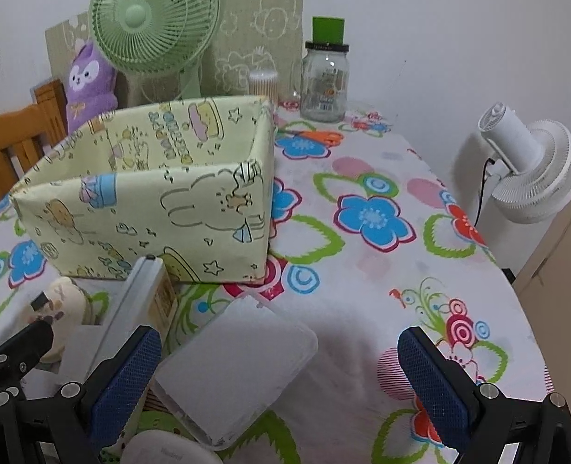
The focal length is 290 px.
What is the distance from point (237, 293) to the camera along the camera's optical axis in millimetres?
203

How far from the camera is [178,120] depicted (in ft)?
0.864

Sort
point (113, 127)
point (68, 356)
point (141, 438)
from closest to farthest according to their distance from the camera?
point (141, 438)
point (68, 356)
point (113, 127)

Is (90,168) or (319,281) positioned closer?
(319,281)

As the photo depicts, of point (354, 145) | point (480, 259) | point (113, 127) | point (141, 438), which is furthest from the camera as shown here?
point (354, 145)

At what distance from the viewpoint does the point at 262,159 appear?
157 mm

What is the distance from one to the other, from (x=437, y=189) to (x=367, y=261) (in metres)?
0.173

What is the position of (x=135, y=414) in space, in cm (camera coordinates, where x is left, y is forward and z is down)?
(8.6, 12.3, 10.4)

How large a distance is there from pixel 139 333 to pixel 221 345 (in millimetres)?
58

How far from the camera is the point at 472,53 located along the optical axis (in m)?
0.472

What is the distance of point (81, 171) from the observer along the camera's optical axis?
9.04 inches

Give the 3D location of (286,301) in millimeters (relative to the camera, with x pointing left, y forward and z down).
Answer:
(-1, 198, 49)

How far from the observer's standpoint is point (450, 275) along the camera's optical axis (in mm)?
215

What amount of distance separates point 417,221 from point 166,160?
27.2 cm

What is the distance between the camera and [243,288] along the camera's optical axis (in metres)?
0.206

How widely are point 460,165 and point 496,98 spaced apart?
0.752ft

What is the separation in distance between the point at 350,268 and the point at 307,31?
50.1 centimetres

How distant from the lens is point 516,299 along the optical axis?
0.193 meters

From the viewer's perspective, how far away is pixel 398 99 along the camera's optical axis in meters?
0.570

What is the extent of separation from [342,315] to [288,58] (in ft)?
1.722

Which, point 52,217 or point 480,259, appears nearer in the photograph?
point 52,217

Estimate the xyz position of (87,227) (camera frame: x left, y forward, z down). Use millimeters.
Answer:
(132, 158, -5)
